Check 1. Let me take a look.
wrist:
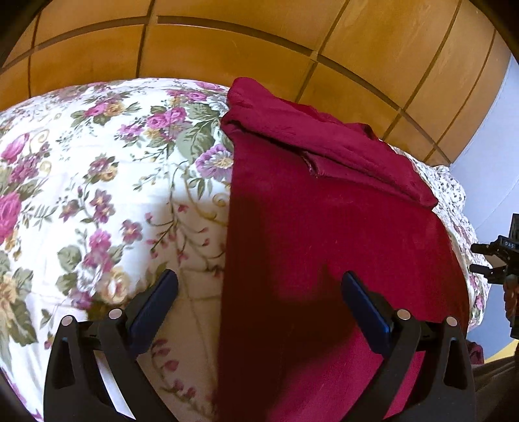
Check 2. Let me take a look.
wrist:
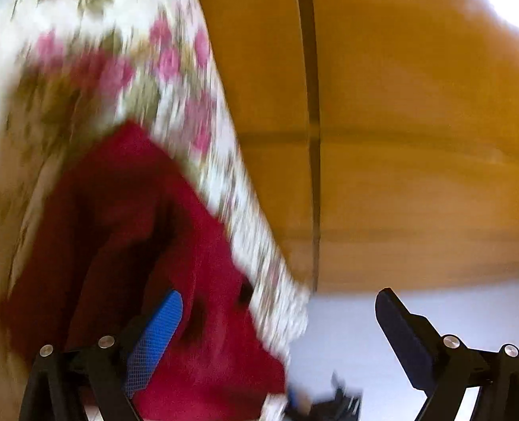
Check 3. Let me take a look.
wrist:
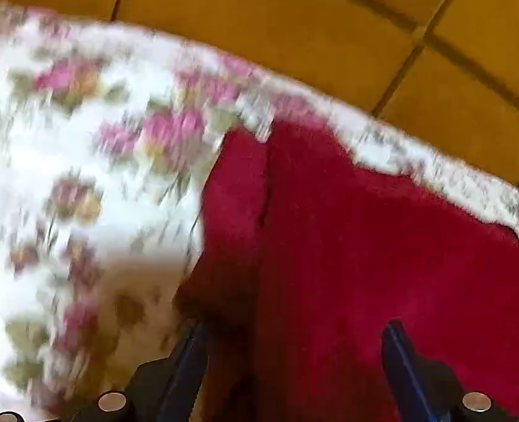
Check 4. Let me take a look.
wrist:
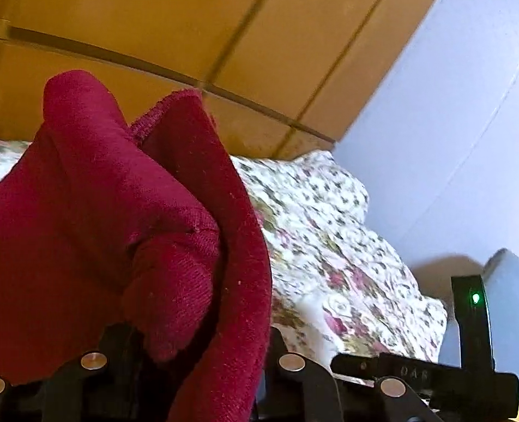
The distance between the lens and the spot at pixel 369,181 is 122 cm.
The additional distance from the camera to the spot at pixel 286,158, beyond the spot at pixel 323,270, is 42 cm.
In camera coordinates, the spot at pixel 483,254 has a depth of 100 cm.
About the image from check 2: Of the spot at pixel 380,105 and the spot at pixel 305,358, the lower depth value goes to the spot at pixel 380,105.
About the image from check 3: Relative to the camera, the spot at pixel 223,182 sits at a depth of 23 cm.
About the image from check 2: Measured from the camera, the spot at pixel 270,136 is 47 cm away.
